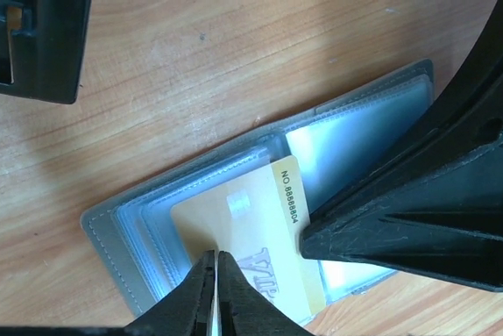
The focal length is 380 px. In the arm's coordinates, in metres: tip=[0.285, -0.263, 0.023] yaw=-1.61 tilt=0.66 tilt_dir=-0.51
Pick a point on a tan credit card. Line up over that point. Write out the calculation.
Tan credit card: at (245, 218)
Spot straight below the gripper: (201, 242)
Gap right in the picture ≈ 0.014 m
Gap up in the picture ≈ 0.014 m
Picture right, in the arm's axes = (cos(yaw), sin(yaw)) = (cos(-1.61), sin(-1.61)) = (-0.039, -0.999)
Picture up, in the arm's axes = (-sin(yaw), cos(yaw)) = (0.999, -0.039)
Move = gap right × picture right + gap up × picture up = 0.014 × (-0.039, -0.999) + 0.014 × (0.999, -0.039) = (0.013, -0.015) m
Target = tip + move = (0.285, -0.263) + (0.013, -0.015) = (0.298, -0.278) m
Length of the move = √(0.013² + (-0.015)²) = 0.01985 m
Lined up before moving (within 0.02 m)? 0.01985 < 0.02, so yes
